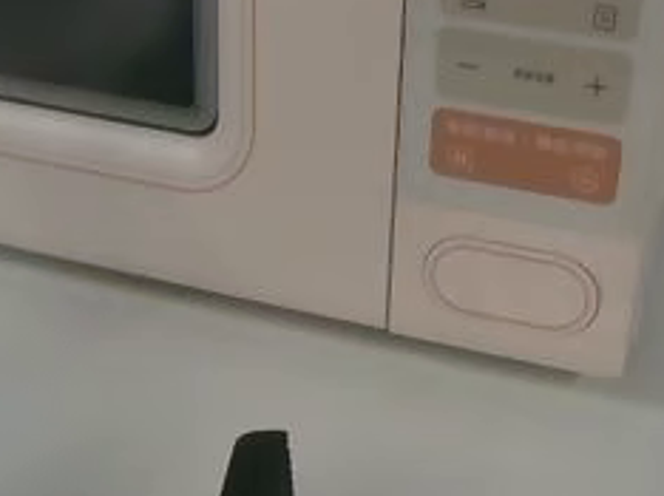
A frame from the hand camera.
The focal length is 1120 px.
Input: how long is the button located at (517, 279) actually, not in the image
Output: Around 5.7 cm, longest side.
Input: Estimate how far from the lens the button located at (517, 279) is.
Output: I'd say 35.8 cm.
